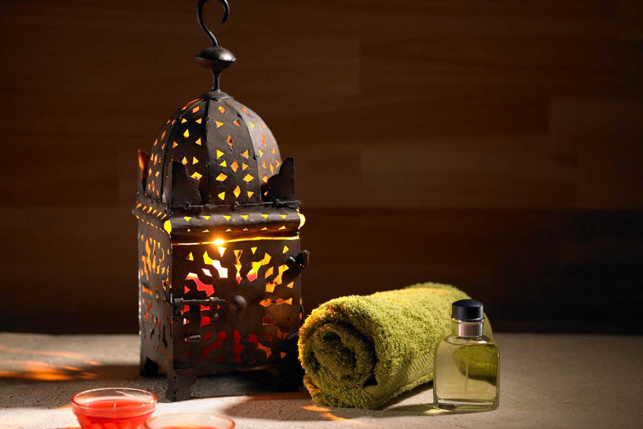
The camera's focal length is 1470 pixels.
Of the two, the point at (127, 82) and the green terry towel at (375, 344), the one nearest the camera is the green terry towel at (375, 344).
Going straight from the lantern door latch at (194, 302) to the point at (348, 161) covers 0.5 meters.
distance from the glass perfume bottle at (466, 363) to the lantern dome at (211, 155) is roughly 0.3 meters
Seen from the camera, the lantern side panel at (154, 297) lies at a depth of 1.6 meters.
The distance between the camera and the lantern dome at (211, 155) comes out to 1.5 meters.
